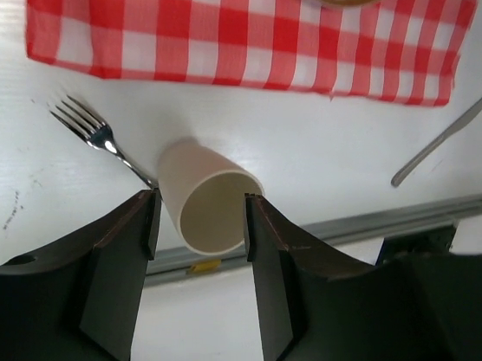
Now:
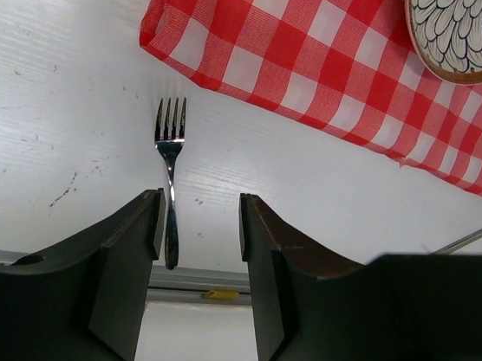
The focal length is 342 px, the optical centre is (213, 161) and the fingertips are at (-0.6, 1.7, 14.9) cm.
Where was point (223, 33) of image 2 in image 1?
[106, 22]
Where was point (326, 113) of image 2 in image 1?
[236, 70]
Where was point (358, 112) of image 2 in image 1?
[268, 60]
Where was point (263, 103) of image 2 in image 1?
[170, 77]
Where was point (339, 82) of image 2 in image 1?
[240, 37]
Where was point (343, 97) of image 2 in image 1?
[248, 50]
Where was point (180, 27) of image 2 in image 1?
[55, 29]
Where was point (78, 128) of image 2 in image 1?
[3, 150]
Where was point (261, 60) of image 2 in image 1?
[154, 37]
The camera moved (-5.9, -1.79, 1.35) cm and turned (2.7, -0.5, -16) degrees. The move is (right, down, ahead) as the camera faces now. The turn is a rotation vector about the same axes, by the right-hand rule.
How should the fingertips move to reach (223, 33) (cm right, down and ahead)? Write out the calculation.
Match in image 1: (106, 22)
Lens distortion: small
With the camera's turn undone = (106, 22) rotated by (-2.7, 0.5, 16) degrees = (151, 18)
Shift in x = 151 − 223 = -72 px
Pixels from centre = 151 − 213 = -62 px
Depth = (focal length × move right − pixels from centre × move ahead) / shift = (342 × (-5.9) − (-62) × 1.35) / (-72) = (-2017.8 − (-83.7)) / (-72) = -1934.1 / (-72) = 26.9 cm
Right of the camera = (x − centre x) × depth / focal length = (223 − 213) × 26.9 / 342 = 0.8 cm
Down from the camera = (y − centre y) × depth / focal length = (33 − 161) × 26.9 / 342 = -10.1 cm
Offset = (right, down, depth) − fingertips = (0.8, -10.1, 26.9) − (-0.6, 1.7, 14.9) = (1.4, -11.8, 12.0) cm
Would the fingertips close on that exact spot? no
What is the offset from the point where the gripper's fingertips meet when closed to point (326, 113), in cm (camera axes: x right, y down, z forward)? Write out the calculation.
Match in image 1: (236, 70)
Lens distortion: small
With the camera's turn undone = (236, 70) rotated by (-2.7, 0.5, 16) degrees = (260, 97)
Shift in x = 260 − 326 = -66 px
Pixels from centre = 260 − 213 = 47 px
Depth = (focal length × move right − pixels from centre × move ahead) / shift = (342 × (-5.9) − 47 × 1.35) / (-66) = (-2017.8 − 63.45) / (-66) = -2081.25 / (-66) = 31.5 cm
Right of the camera = (x − centre x) × depth / focal length = (326 − 213) × 31.5 / 342 = 10.4 cm
Down from the camera = (y − centre y) × depth / focal length = (113 − 161) × 31.5 / 342 = -4.4 cm
Offset = (right, down, depth) − fingertips = (10.4, -4.4, 31.5) − (-0.6, 1.7, 14.9) = (11.0, -6.1, 16.6) cm
Would the fingertips close on that exact spot? no
